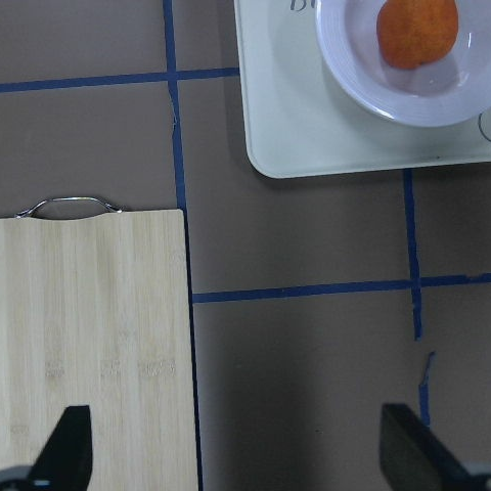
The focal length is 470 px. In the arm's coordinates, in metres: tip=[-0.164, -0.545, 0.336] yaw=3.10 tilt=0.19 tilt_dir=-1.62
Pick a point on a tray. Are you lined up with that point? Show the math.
Tray: at (307, 128)
Where the gripper would land: (210, 327)
Gap right in the picture ≈ 0.107 m
Gap up in the picture ≈ 0.209 m
Picture right, in the arm's axes = (cos(yaw), sin(yaw)) = (cos(3.10), sin(3.10)) = (-0.999, 0.042)
Picture up, in the arm's axes = (-sin(yaw), cos(yaw)) = (-0.042, -0.999)
Move = gap right × picture right + gap up × picture up = 0.107 × (-0.999, 0.042) + 0.209 × (-0.042, -0.999) = (-0.116, -0.204) m
New position = tip + move = (-0.164, -0.545) + (-0.116, -0.204) = (-0.280, -0.749) m
Distance to move = √((-0.116)² + (-0.204)²) = 0.235 m
Lined up (within 0.02 m)? 0.235 ≥ 0.02, so no
